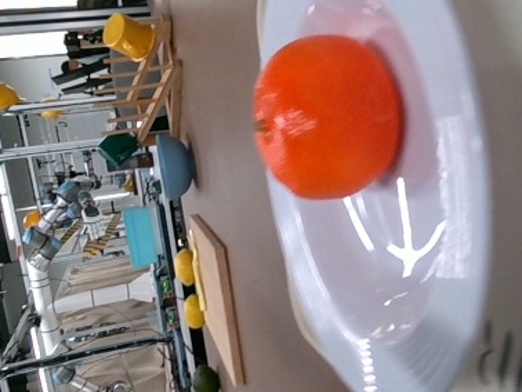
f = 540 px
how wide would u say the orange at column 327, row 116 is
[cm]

It measures about 6.7 centimeters.

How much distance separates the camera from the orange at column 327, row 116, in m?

I'd estimate 0.224 meters.

